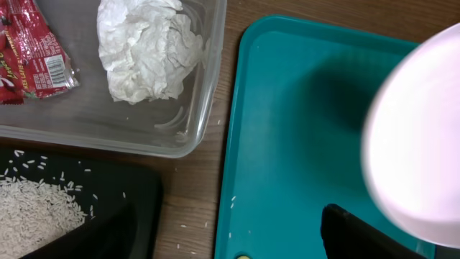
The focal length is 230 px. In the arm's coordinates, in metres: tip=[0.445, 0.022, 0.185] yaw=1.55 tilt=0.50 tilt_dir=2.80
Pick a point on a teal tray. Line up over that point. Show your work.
Teal tray: pixel (315, 67)
Where the gripper would land: (202, 160)
Gap right in the picture ~ 0.142 m
Gap up in the picture ~ 0.120 m
Picture right, in the arm's axes = (cos(yaw), sin(yaw)) = (cos(1.55), sin(1.55)) = (0.021, 1.000)
Picture up, in the arm's axes = (-sin(yaw), cos(yaw)) = (-1.000, 0.021)
Move = gap right * picture right + gap up * picture up = 0.142 * (0.021, 1.000) + 0.120 * (-1.000, 0.021) = (-0.117, 0.145) m
Target = tip + move = (0.445, 0.022) + (-0.117, 0.145) = (0.328, 0.167) m
Distance to move = sqrt((-0.117)**2 + 0.145**2) = 0.186 m
Lined up to begin with (within 0.02 m)? 0.186 >= 0.02, so no
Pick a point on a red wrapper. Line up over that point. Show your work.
Red wrapper: pixel (36, 69)
Where the gripper would land: (202, 160)
Gap right in the picture ~ -0.175 m
Gap up in the picture ~ 0.096 m
Picture right, in the arm's axes = (cos(yaw), sin(yaw)) = (cos(1.55), sin(1.55)) = (0.021, 1.000)
Picture up, in the arm's axes = (-sin(yaw), cos(yaw)) = (-1.000, 0.021)
Move = gap right * picture right + gap up * picture up = -0.175 * (0.021, 1.000) + 0.096 * (-1.000, 0.021) = (-0.100, -0.173) m
Target = tip + move = (0.445, 0.022) + (-0.100, -0.173) = (0.345, -0.151) m
Distance to move = sqrt((-0.100)**2 + (-0.173)**2) = 0.200 m
Lined up to begin with (within 0.02 m)? 0.200 >= 0.02, so no
